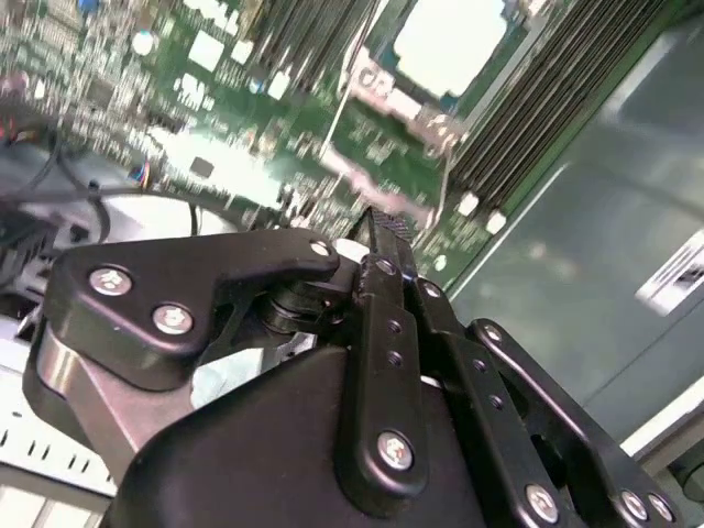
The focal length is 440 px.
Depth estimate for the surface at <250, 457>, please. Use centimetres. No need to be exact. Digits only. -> 6
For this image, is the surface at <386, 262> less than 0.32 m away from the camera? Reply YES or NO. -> YES
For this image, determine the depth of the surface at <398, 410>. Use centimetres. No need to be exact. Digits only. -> 7
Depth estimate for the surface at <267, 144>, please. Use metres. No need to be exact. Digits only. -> 0.23
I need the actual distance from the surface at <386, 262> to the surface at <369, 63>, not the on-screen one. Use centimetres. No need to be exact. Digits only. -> 13
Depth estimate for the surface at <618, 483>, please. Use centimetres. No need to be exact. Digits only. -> 9
